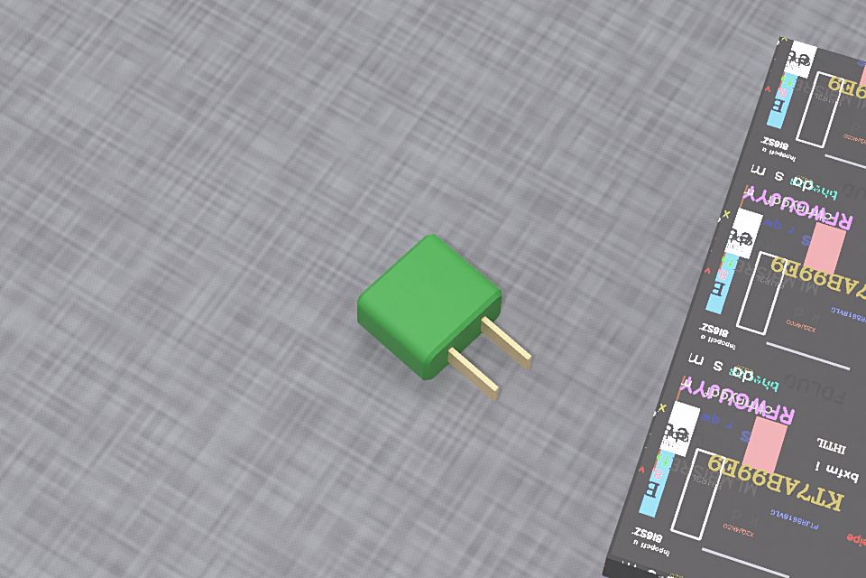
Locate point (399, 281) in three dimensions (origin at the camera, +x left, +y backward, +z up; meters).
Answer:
(0.009, -0.596, 0.002)

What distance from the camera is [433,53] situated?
648 mm

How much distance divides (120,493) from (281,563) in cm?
4.6

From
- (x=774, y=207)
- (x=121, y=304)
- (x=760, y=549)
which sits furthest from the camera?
(x=121, y=304)

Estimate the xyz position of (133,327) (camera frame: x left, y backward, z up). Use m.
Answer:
(0.080, -0.606, -0.010)

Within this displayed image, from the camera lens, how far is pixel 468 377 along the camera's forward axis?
594mm

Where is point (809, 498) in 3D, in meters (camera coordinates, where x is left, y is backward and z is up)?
(-0.087, -0.521, -0.048)

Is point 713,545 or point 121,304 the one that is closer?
point 713,545

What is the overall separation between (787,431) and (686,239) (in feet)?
0.343

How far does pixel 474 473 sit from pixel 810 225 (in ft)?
0.358

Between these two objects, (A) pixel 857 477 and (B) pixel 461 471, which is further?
(B) pixel 461 471

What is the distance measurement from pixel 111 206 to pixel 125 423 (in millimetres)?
66

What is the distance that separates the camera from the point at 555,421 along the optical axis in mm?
595

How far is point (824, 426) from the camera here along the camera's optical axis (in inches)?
20.86

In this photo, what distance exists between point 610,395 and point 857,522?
0.098m

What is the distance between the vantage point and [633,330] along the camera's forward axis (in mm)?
608

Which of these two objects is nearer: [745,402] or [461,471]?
[745,402]

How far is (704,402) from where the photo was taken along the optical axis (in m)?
0.532

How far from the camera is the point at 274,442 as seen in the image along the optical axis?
1.938 ft

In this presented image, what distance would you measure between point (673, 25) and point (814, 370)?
154 mm

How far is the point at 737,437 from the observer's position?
20.79 inches

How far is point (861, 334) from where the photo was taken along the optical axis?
54.1cm

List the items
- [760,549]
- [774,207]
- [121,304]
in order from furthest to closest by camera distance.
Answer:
[121,304] > [774,207] > [760,549]
